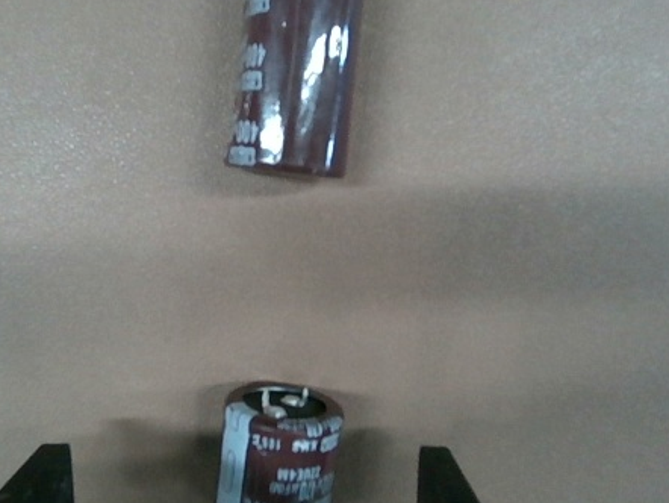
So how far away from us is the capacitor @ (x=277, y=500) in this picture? I'd estimate 13.6 cm.
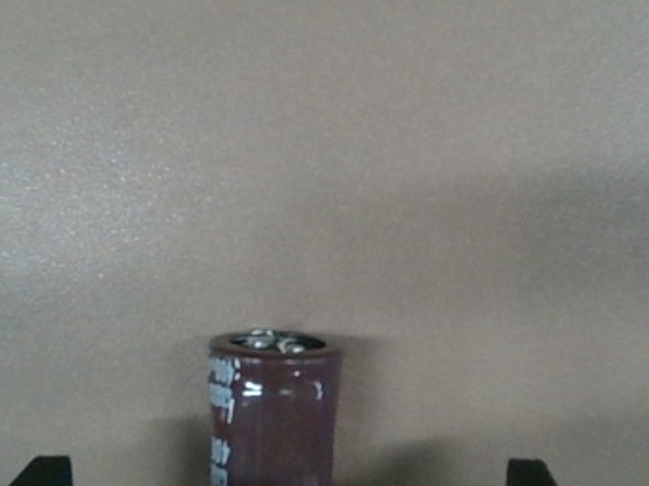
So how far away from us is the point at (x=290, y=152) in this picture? I'd estimate 17.4 cm.
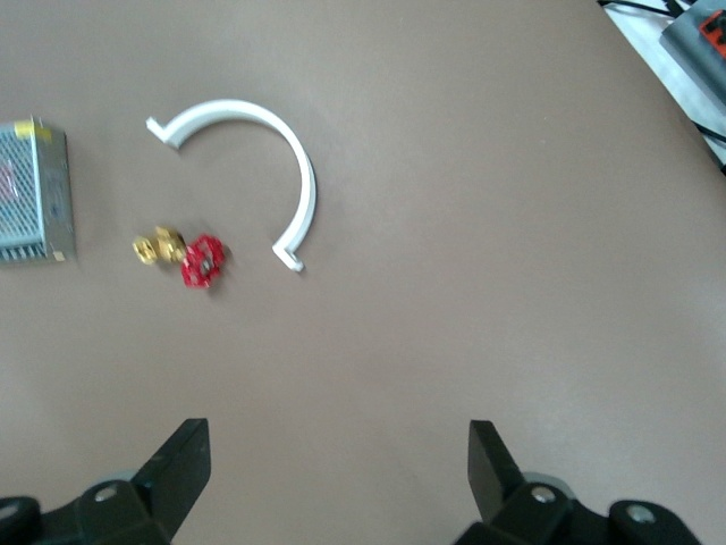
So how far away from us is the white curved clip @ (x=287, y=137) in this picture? I'd estimate 41.2 cm.
